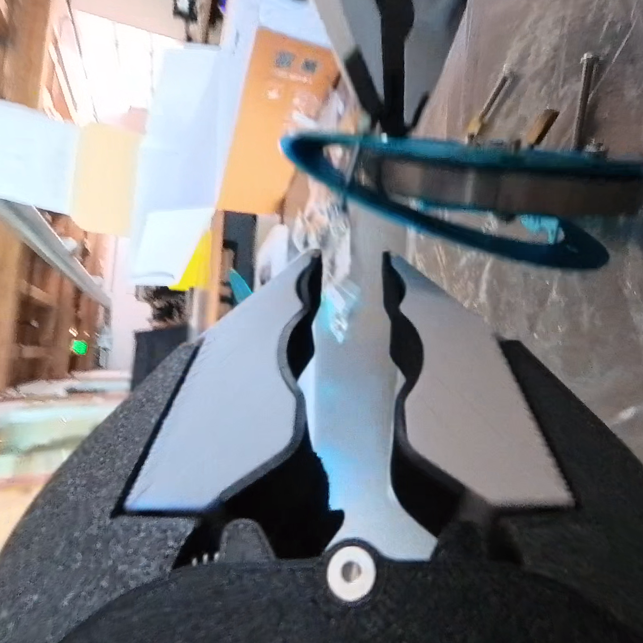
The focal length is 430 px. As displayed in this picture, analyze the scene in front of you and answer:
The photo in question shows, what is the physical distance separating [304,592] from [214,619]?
0.010 m

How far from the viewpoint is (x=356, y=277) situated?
0.358 metres

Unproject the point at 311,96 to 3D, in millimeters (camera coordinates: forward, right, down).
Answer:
(436, -8, -237)

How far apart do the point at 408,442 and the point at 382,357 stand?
24.0cm

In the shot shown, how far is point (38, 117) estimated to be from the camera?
1210 mm

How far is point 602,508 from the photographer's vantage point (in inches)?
2.39

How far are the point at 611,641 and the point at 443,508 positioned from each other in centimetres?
2.8

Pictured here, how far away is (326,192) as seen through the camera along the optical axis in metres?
0.422

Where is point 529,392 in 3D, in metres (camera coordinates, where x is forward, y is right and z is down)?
(0.079, 0.040, 0.013)

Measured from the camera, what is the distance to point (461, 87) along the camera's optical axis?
0.234 metres

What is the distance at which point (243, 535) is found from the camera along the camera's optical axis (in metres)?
0.061

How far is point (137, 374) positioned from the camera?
2.276 meters

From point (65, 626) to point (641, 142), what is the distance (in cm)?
19.3

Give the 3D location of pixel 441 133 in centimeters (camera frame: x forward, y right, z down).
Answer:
(25.1, 7.5, -11.7)

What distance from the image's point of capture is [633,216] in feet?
0.464

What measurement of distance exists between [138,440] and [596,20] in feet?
0.703

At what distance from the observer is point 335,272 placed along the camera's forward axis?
39.7 cm

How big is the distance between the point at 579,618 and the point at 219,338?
78 millimetres
